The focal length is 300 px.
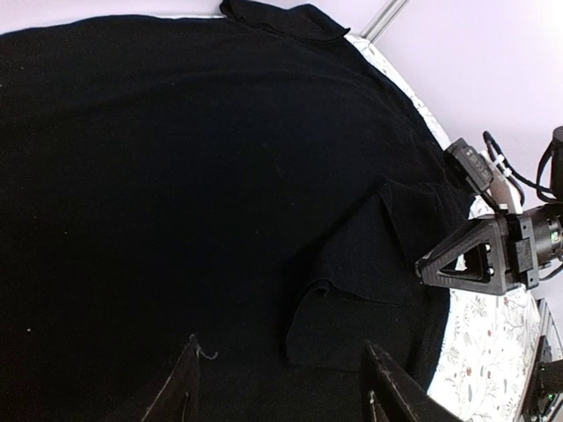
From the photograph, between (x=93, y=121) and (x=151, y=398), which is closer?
(x=151, y=398)

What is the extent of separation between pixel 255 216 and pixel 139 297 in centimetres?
10.4

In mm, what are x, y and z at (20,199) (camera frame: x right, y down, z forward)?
(-168, -5, 146)

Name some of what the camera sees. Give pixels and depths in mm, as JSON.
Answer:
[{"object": "cloth", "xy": [177, 176], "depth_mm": 210}]

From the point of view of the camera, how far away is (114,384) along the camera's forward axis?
0.13m

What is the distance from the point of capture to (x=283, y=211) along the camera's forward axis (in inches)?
9.45

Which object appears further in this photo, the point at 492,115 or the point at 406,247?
the point at 492,115

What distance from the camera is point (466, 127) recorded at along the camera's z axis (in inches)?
20.29

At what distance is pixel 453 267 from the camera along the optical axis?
0.879 ft

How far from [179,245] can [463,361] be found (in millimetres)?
320

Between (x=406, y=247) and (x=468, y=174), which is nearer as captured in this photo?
(x=468, y=174)

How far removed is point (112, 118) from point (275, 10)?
1.038ft

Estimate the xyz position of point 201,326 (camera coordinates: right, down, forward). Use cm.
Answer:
(-4.8, 7.4, 17.0)

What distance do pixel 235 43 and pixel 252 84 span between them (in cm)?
7.6

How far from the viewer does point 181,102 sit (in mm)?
243

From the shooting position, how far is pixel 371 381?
0.260ft

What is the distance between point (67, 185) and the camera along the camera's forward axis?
6.55 inches

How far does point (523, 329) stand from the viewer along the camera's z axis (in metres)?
0.37
